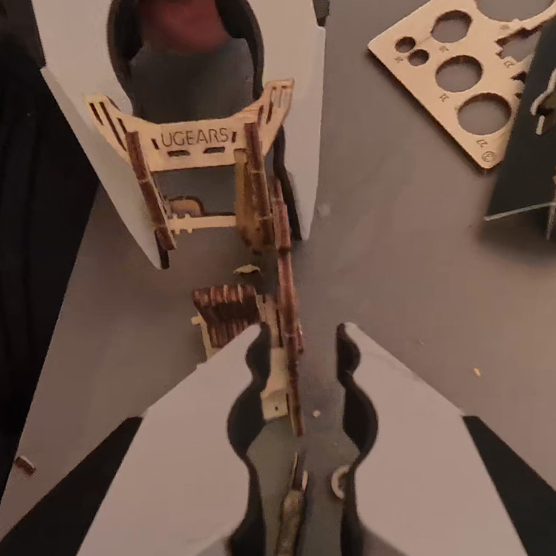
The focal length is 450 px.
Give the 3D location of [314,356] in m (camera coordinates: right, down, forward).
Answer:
(0.015, 0.034, 0.178)

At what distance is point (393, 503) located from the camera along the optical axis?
68 millimetres

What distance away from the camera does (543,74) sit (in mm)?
189

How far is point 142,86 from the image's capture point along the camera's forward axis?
27.3 centimetres

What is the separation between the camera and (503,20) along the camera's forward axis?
22.6 cm

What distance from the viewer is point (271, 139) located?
5.80 inches

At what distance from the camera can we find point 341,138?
8.73 inches

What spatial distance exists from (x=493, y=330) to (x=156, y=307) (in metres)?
0.142

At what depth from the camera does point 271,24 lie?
0.157 m

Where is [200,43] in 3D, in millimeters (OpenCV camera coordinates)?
(-31, -91, 211)

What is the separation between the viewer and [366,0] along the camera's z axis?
25.5 centimetres

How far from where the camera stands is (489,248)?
0.586 ft

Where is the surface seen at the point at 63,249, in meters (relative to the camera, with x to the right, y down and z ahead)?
(-0.108, -0.010, 0.244)
